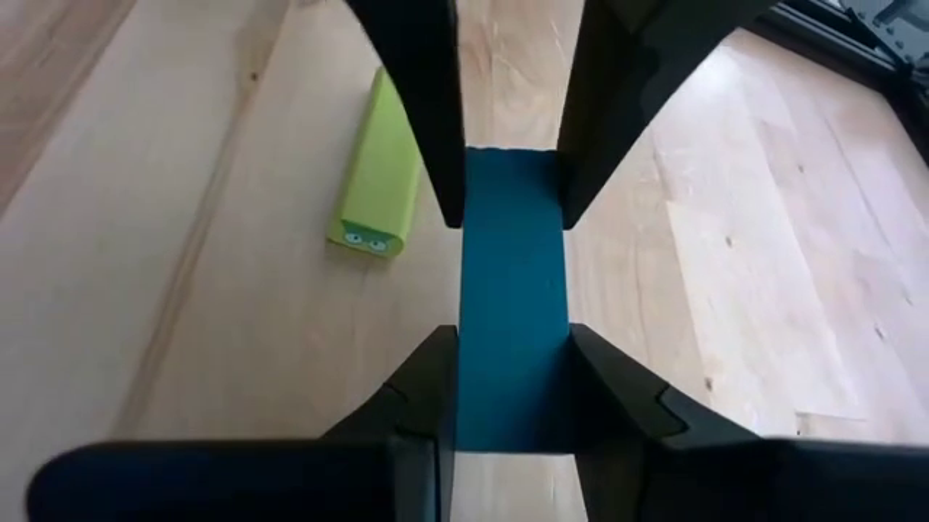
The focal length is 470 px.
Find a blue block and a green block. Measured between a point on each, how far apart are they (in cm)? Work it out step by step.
Blue block: pixel (514, 400), depth ~ 9.2 cm
Green block: pixel (372, 219), depth ~ 15.3 cm
Offset in the image plane ~ 5.7 cm
Depth offset = 15.3 - 9.2 = 6.1 cm
Distance = sqrt(offset in the image plane**2 + depth offset**2) = sqrt(5.7**2 + 6.1**2) = 8.3 cm
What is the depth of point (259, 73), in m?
0.180
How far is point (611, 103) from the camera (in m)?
0.093
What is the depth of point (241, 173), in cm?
15.8
